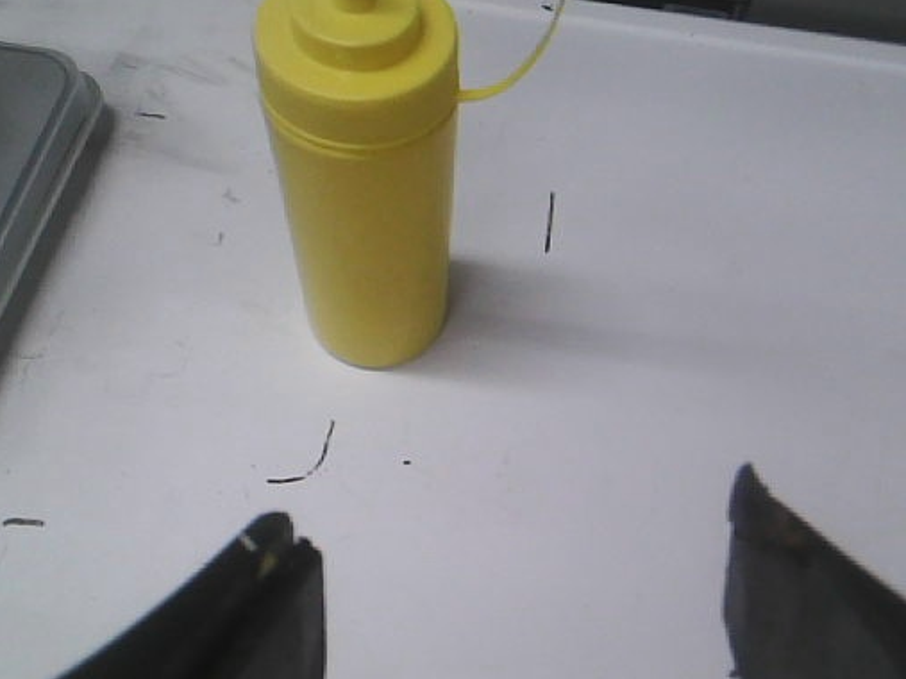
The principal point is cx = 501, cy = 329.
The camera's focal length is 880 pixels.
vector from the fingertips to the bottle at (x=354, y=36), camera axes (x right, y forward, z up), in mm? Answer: (-44, 131, 114)
